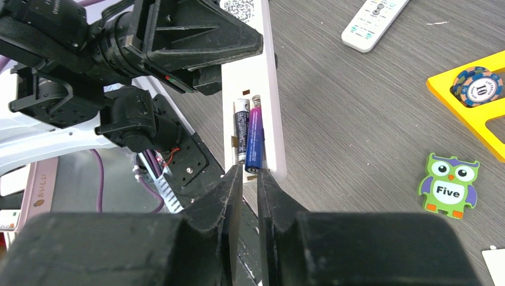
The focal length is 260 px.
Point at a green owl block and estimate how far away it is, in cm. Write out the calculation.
Pixel: (446, 187)
Edges: (444, 211), (455, 157)
Apparent size = sqrt((455 - 444)^2 + (211 - 157)^2) = 55 px
True size: about 6.4 cm
Depth = focal length * true size / apparent size = 260 * 6.4 / 55 = 30.3 cm
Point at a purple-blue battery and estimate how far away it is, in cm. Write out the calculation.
Pixel: (255, 136)
Edges: (252, 173), (259, 97)
Apparent size = sqrt((259 - 252)^2 + (173 - 97)^2) = 76 px
True size: about 5.0 cm
Depth = focal length * true size / apparent size = 260 * 5.0 / 76 = 17.1 cm
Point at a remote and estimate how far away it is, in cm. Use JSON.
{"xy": [374, 18], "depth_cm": 36.3}
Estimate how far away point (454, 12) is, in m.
0.343
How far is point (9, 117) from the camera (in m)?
0.268
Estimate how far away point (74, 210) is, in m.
0.573
